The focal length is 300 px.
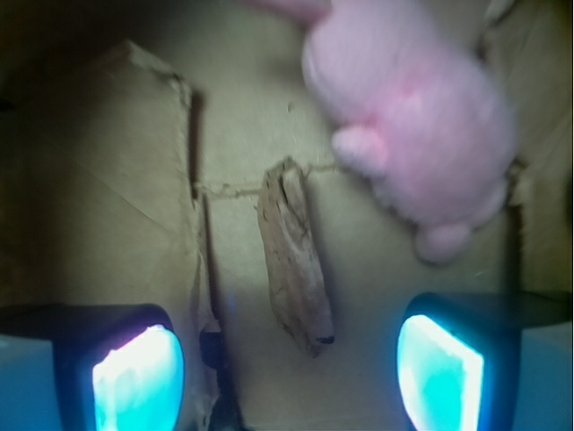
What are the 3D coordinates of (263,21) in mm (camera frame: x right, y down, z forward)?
(-4, -72, 103)

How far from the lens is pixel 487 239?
0.297 feet

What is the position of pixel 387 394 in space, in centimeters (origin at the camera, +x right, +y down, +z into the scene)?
(4.0, 6.0, 9.8)

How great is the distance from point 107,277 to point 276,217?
8.1cm

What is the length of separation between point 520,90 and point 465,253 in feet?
0.178

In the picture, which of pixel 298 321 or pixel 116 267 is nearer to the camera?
pixel 298 321

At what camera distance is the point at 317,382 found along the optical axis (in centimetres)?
10.4

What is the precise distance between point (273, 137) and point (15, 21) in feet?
0.358

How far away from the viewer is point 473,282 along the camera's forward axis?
92 millimetres

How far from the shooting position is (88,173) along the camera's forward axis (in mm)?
119

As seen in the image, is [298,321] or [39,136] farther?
[39,136]

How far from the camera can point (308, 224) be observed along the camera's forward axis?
0.086 meters

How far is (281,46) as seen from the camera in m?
0.103

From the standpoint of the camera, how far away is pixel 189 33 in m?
0.109

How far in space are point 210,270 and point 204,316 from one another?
1.7 centimetres

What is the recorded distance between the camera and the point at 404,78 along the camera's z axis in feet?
0.235

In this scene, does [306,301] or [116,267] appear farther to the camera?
[116,267]

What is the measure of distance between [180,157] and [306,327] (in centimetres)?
7.2

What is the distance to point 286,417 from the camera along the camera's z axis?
0.350ft

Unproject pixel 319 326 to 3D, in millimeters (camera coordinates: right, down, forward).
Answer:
(14, 31, 87)

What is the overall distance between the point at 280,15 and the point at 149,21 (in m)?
0.052
